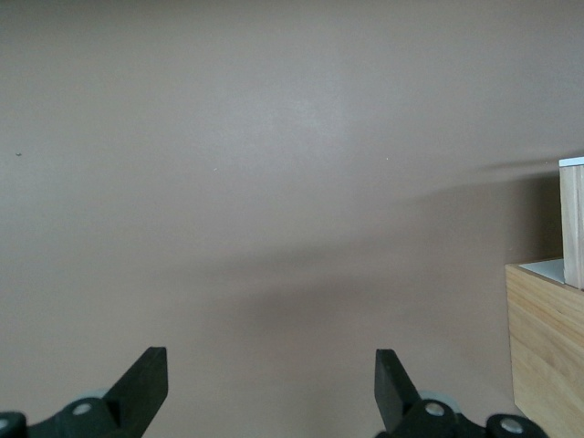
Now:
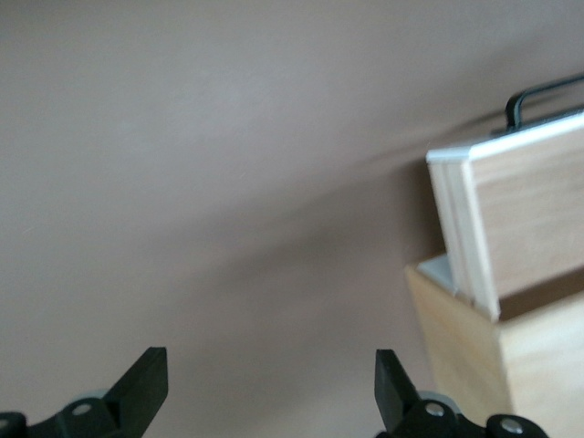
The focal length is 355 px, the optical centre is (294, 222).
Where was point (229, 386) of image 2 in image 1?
[337, 331]
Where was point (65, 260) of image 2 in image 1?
[242, 193]
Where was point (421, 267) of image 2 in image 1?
[525, 266]
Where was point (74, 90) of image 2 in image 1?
[286, 66]
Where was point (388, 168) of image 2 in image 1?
[512, 175]
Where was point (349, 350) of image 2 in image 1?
[444, 327]
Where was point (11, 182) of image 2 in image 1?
[223, 124]
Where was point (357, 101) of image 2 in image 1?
[498, 115]
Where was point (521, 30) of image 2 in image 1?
out of view
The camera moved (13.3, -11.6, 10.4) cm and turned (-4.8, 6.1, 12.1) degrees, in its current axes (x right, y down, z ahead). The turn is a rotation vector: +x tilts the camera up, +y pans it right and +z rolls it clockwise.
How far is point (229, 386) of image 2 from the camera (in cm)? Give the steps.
In image 1: (337, 331)
Lens distortion: small
With the camera's turn undone = (337, 331) rotated by (4.8, -6.1, -12.1) degrees = (317, 291)
Parallax in y = 291 - 386 = -95 px
Pixels from centre = 291 - 222 = 69 px
Depth = (focal length * move down - pixels from centre * move ahead) / parallax = (355 * (-11.6) - 69 * 10.4) / (-95) = (-4118 - 717.6) / (-95) = -4835.6 / (-95) = 50.9 cm
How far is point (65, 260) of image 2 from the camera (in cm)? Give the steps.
In image 1: (242, 193)
Lens distortion: small
With the camera's turn undone = (242, 193) rotated by (4.8, -6.1, -12.1) degrees = (194, 178)
Parallax in x = 194 - 65 = 129 px
Pixels from centre = 194 - 294 = -100 px
Depth = (focal length * move right - pixels from centre * move ahead) / parallax = (355 * 13.3 - (-100) * 10.4) / 129 = (4721.5 - (-1040)) / 129 = 5761.5 / 129 = 44.7 cm
